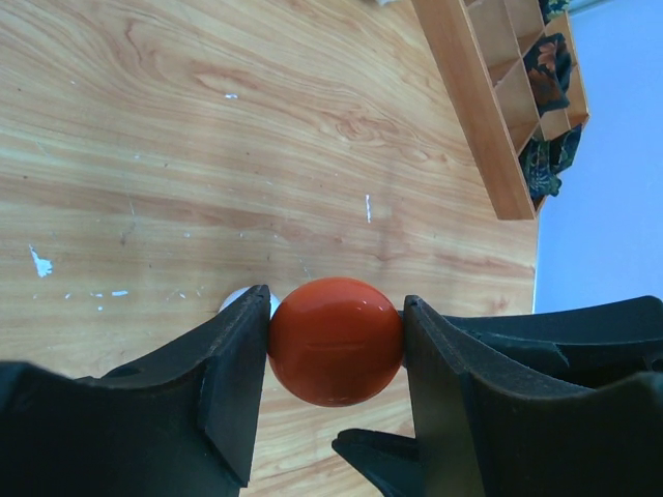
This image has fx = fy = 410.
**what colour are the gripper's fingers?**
black

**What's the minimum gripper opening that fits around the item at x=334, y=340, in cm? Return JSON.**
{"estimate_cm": 4.6}

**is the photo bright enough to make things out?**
yes, it's well lit

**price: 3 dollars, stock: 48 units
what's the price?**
3 dollars

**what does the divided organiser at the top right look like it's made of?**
wood

